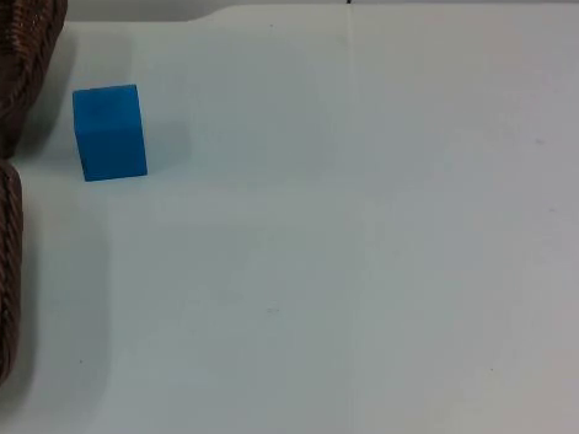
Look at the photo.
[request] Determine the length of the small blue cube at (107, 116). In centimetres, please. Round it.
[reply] close to 7 cm
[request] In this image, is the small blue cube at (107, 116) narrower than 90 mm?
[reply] Yep
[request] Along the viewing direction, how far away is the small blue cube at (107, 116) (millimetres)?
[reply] Roughly 545 mm from the viewpoint.
